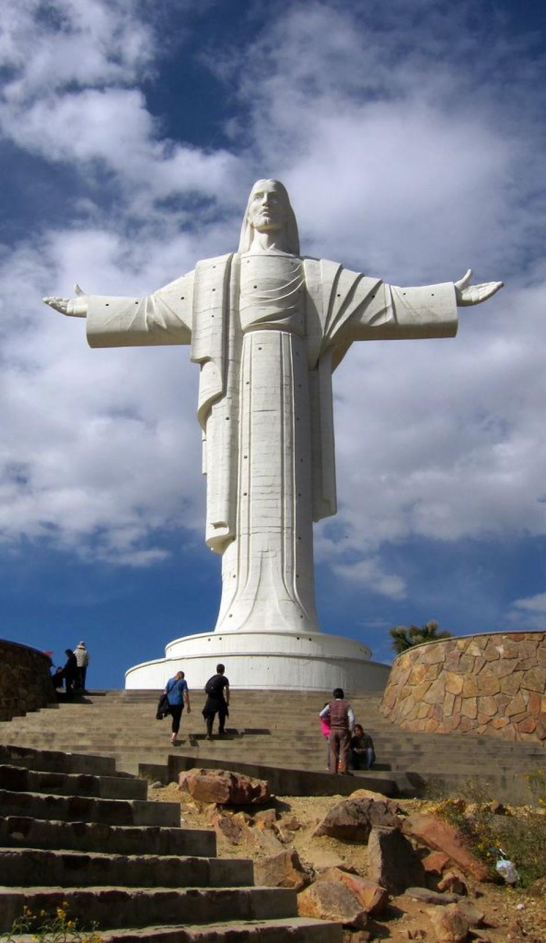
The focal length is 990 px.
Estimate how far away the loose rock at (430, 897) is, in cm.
635.9
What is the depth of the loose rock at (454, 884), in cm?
659.0
